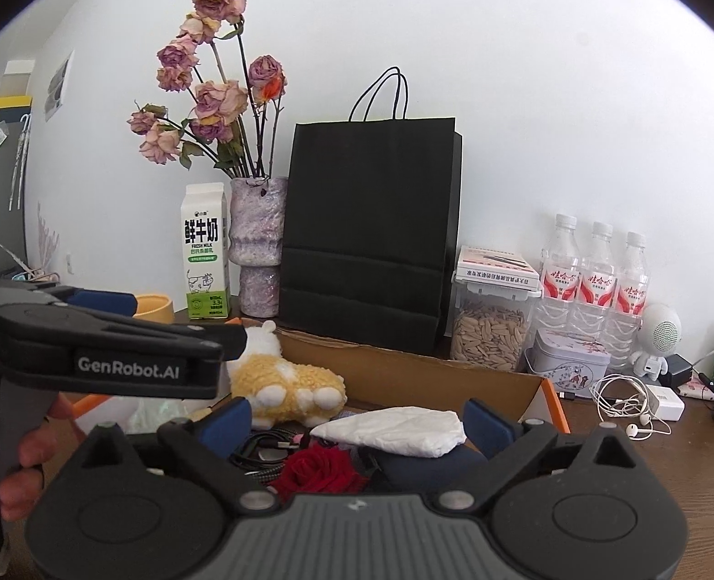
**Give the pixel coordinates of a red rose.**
column 321, row 470

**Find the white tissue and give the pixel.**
column 394, row 430

